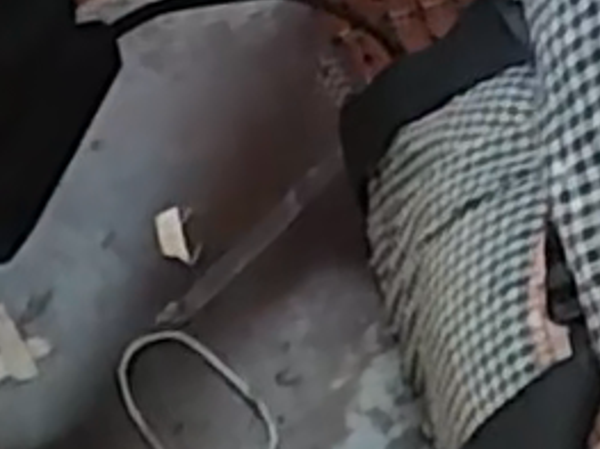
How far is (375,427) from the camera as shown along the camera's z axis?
18.09 inches

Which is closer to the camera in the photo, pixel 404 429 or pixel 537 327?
pixel 537 327

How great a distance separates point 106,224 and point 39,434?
0.07 m

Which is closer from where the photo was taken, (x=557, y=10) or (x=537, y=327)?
(x=557, y=10)

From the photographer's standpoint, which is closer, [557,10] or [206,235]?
[557,10]

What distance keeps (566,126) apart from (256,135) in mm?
250

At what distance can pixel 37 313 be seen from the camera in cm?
47.8

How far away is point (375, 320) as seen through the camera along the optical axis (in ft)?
1.54

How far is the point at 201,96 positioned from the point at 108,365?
10.1 cm

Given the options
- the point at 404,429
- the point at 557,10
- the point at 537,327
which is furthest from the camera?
the point at 404,429

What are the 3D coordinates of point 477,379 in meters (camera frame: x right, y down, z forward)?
(0.044, 0.038, 0.348)

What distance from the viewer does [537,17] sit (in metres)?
0.27

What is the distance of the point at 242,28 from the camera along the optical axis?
51.6 centimetres

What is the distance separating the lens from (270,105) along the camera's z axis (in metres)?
0.50

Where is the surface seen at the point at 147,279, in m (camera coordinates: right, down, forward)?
(-0.051, 0.018, 0.483)

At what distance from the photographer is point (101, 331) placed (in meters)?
0.48

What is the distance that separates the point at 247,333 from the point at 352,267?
0.04m

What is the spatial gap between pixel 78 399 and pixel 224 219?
7.7 centimetres

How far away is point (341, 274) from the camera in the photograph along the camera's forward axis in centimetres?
47.6

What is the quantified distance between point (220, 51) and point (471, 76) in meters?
0.15

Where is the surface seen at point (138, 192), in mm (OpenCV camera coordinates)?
(-56, -11, 494)

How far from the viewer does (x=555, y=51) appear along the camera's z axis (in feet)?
0.86

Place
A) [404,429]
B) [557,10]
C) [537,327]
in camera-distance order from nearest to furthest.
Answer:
[557,10] < [537,327] < [404,429]
